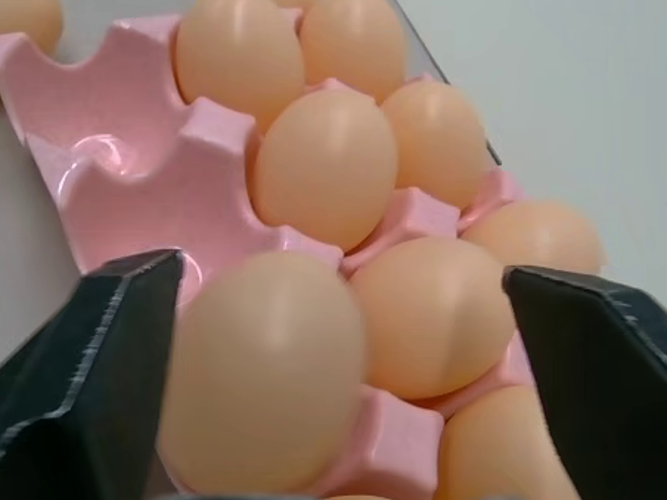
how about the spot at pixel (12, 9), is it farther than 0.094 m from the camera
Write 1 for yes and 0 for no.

1

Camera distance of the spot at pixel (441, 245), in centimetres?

Roughly 15.0 cm.

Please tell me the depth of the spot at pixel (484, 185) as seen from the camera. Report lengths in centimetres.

Depth: 19.9 cm.

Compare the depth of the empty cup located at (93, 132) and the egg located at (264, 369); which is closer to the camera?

The egg is closer to the camera.

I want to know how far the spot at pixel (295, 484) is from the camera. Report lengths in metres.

It's roughly 0.118 m from the lens.

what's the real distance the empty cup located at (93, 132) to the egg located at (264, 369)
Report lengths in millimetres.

roughly 98 mm

